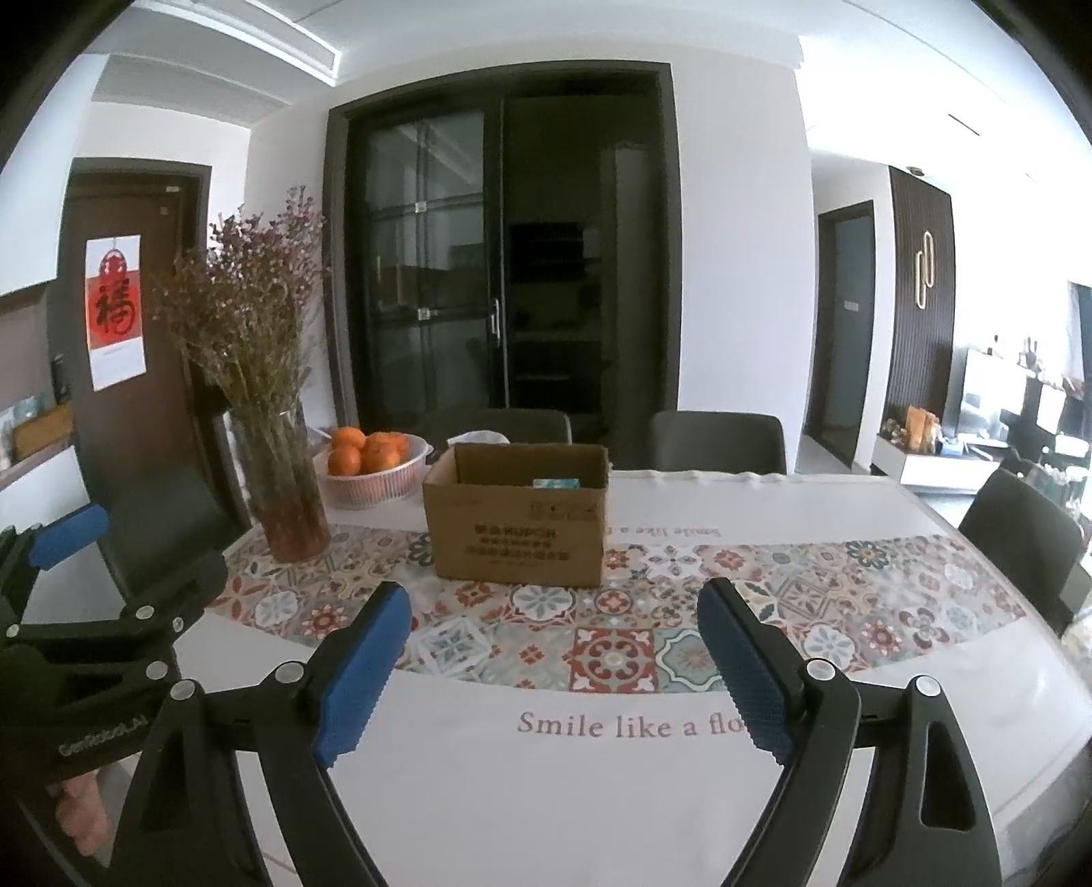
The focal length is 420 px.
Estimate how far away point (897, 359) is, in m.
2.088
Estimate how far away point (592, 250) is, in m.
1.676
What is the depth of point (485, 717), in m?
0.362
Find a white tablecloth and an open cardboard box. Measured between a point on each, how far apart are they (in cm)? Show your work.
White tablecloth: pixel (478, 785), depth ≈ 29.0 cm
Open cardboard box: pixel (519, 526), depth ≈ 52.2 cm
Difference in the image plane ≈ 20.9 cm
Depth difference = 52.2 − 29.0 = 23.2 cm
Total distance = √(difference in the image plane² + depth difference²) = √(20.9² + 23.2²) = 31.2 cm
